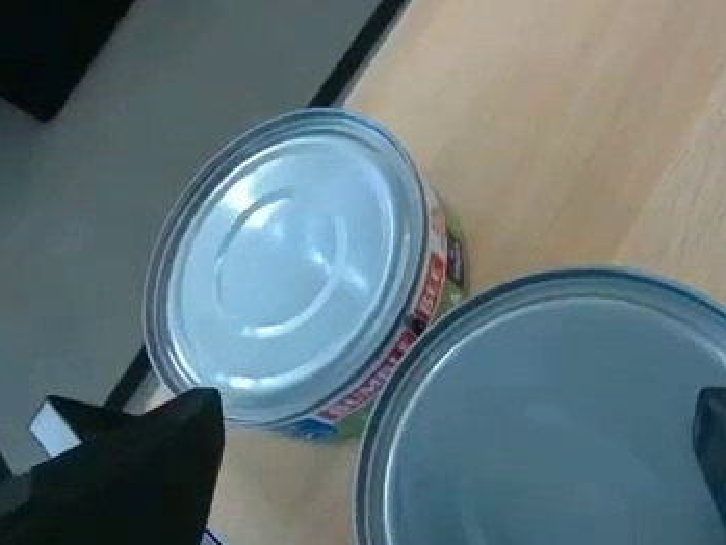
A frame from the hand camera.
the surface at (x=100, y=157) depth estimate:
2.12 m
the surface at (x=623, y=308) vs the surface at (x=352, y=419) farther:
the surface at (x=352, y=419)
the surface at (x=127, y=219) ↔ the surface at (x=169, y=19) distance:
0.72 m
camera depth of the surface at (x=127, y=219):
1.94 m
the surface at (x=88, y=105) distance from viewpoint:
2.28 m
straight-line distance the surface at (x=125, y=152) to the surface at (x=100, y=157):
0.11 m
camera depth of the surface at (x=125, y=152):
2.07 m
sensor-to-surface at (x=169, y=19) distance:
2.22 m
